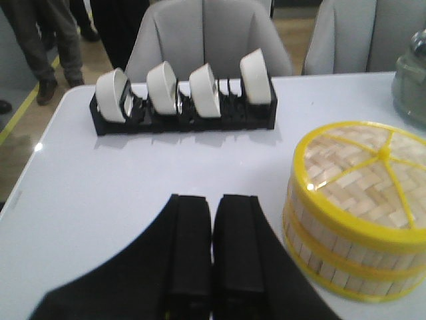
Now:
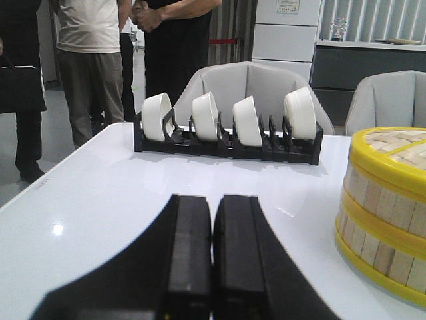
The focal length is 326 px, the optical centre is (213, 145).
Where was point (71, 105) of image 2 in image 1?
[16, 25]
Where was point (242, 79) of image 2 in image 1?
[198, 15]
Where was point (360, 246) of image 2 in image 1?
[298, 248]
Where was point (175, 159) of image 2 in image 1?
[139, 140]
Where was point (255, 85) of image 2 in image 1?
[213, 21]
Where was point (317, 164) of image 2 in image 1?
[273, 128]
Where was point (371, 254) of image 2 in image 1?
[306, 257]
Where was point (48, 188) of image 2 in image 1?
[23, 203]
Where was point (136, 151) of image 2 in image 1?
[98, 134]
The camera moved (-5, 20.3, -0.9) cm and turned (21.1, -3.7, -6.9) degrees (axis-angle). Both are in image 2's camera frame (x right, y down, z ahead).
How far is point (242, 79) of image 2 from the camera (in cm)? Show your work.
In image 1: (198, 15)
Lens distortion: small
Without the rotation = (198, 15) rotated by (-21.1, 3.7, 6.9) degrees = (227, 142)
Shift in y = 142 - 79 = 63 px
Pixels from centre = 142 - 145 = -3 px
Depth = (focal length * move down - pixels from centre * move ahead) / shift = (326 * 20.3 - (-3) * (-0.9)) / 63 = (6617.8 - 2.7) / 63 = 6615.1 / 63 = 105.0 cm
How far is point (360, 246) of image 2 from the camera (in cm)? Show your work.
In image 1: (298, 248)
Lens distortion: small
Without the rotation = (298, 248) rotated by (-21.1, 3.7, 6.9) degrees = (319, 424)
Shift in y = 424 - 246 = 178 px
Pixels from centre = 424 - 145 = 279 px
Depth = (focal length * move down - pixels from centre * move ahead) / shift = (326 * 20.3 - 279 * (-0.9)) / 178 = (6617.8 - (-251.1)) / 178 = 6868.9 / 178 = 38.6 cm
